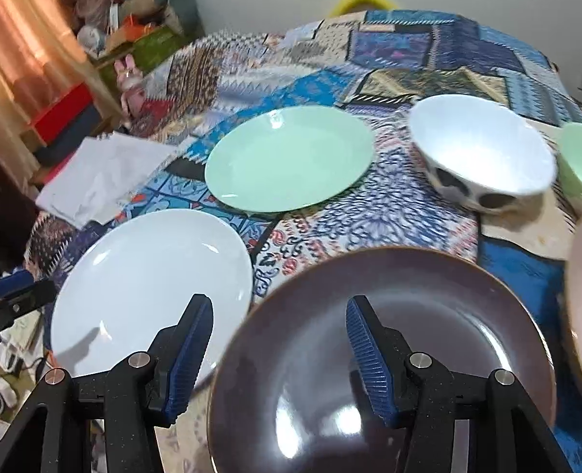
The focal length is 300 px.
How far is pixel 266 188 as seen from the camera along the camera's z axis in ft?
0.915

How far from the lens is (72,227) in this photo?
20.82 inches

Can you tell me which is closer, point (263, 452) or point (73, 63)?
point (263, 452)

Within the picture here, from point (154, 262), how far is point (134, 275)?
22mm

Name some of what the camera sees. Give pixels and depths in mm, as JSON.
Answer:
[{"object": "white plate", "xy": [150, 287], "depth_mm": 229}, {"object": "dark brown plate", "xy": [318, 369], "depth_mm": 157}, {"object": "folded white cloth", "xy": [102, 175], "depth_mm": 599}, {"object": "green plate", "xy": [291, 158], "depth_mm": 305}]

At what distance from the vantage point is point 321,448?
0.415 ft

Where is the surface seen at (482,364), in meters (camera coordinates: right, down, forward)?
(0.107, 0.072, 0.131)

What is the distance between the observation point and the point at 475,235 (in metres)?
0.183

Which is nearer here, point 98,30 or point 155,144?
point 155,144

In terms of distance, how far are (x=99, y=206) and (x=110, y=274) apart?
425mm

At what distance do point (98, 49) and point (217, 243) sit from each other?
5.387 ft

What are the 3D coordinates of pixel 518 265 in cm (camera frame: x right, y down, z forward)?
(15.8, 2.1, 16.2)

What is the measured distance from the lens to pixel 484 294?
149 mm

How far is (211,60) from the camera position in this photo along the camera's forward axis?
76.4cm

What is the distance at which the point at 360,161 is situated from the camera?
0.872 ft

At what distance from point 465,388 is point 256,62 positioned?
0.834 meters

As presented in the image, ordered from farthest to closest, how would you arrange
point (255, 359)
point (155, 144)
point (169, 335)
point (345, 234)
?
point (155, 144) → point (345, 234) → point (255, 359) → point (169, 335)

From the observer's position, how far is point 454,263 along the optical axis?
16.2 centimetres
